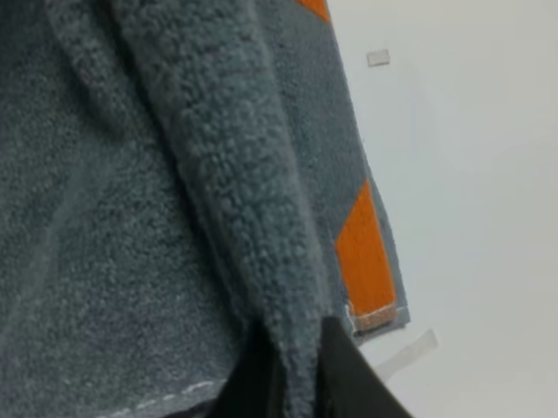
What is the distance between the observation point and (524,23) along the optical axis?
0.834ft

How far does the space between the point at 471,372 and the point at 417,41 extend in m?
0.135

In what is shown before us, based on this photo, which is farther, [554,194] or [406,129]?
[554,194]

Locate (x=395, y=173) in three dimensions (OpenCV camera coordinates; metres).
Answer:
(0.046, -0.014, 0.235)

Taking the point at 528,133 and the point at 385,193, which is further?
the point at 528,133

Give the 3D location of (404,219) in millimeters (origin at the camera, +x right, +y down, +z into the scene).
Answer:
(49, 4, 236)

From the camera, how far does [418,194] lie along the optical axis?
0.238 metres

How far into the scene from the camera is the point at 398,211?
0.235 metres

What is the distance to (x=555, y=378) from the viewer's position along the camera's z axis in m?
0.259

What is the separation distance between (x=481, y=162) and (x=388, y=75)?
0.177ft

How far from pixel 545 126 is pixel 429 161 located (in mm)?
59

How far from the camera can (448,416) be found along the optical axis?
0.793 ft

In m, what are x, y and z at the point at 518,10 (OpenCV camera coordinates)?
(0.100, -0.083, 0.253)

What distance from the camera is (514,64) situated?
0.253 meters

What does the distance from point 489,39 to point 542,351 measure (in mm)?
133

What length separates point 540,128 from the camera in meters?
0.257

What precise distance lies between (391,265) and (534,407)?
0.302 ft

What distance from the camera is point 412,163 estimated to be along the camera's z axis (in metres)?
0.237

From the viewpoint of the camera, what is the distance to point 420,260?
238 mm

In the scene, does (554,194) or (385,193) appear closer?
(385,193)

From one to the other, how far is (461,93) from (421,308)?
3.49 inches
